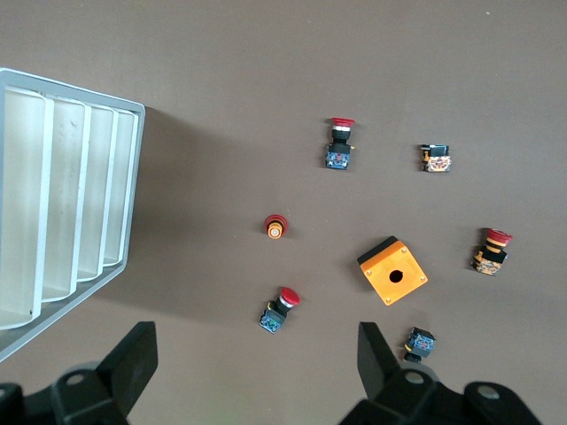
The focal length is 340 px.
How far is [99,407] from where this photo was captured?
0.088 metres

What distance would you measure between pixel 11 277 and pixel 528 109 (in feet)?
2.444

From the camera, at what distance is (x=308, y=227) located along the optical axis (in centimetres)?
59.0

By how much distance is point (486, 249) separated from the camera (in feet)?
1.881

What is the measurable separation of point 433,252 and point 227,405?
0.488 meters

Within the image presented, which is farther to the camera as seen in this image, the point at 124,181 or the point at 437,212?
the point at 437,212

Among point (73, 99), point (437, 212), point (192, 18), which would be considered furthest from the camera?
point (437, 212)

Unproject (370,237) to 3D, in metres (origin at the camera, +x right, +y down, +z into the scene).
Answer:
(0.146, 0.037, 0.592)

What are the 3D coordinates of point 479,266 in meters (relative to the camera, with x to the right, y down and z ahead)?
(0.328, 0.086, 0.577)

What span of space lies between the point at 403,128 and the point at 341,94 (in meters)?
0.115

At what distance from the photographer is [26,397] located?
104 mm

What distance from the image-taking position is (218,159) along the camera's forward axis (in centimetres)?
56.8

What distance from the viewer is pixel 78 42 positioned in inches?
20.99

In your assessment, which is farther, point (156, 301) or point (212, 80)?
point (156, 301)

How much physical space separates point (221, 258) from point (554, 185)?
57.6 cm

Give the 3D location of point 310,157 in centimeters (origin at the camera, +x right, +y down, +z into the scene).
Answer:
(4.0, -9.8, 56.5)

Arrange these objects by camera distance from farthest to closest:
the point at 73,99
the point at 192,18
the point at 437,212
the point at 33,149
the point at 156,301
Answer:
1. the point at 156,301
2. the point at 437,212
3. the point at 192,18
4. the point at 73,99
5. the point at 33,149

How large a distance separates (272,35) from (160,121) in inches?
8.79

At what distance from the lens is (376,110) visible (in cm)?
54.8

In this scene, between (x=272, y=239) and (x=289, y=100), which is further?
(x=272, y=239)

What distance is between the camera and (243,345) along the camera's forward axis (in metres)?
0.639

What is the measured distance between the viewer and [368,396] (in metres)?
0.131

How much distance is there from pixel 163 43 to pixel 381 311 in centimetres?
57.9
